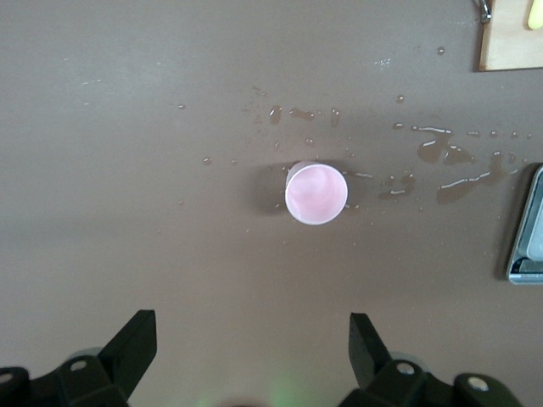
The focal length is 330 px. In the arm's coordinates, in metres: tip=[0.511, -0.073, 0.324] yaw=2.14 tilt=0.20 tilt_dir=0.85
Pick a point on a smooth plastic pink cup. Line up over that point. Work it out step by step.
Smooth plastic pink cup: at (316, 192)
Going straight down, the gripper lands at: (253, 186)
Gap right in the picture ≈ 0.083 m
Gap up in the picture ≈ -0.001 m
Picture right, in the arm's axes = (cos(yaw), sin(yaw)) = (cos(2.14), sin(2.14)) = (-0.539, 0.842)
Picture up, in the arm's axes = (-sin(yaw), cos(yaw)) = (-0.842, -0.539)
Move = gap right × picture right + gap up × picture up = 0.083 × (-0.539, 0.842) + (-0.001) × (-0.842, -0.539) = (-0.044, 0.070) m
New position = tip + move = (0.511, -0.073) + (-0.044, 0.070) = (0.467, -0.003) m
Length of the move = √((-0.044)² + 0.070²) = 0.083 m
Lined up before the move (within 0.02 m)? 0.083 ≥ 0.02, so no
